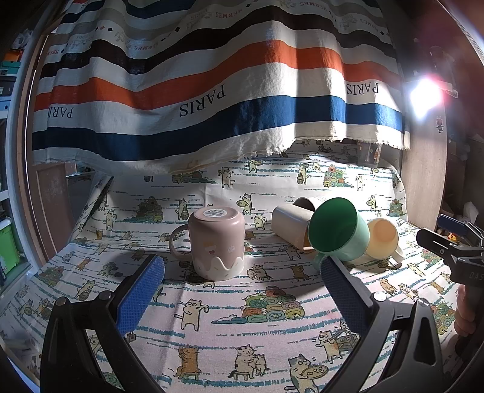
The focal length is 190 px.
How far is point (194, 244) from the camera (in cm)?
24.5
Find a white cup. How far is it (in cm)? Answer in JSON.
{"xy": [384, 234], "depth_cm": 25.5}
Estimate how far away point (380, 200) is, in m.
0.48
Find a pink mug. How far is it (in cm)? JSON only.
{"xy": [215, 228], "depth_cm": 23.3}
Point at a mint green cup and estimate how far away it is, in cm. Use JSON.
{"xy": [338, 232], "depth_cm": 28.4}
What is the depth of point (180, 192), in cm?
43.9
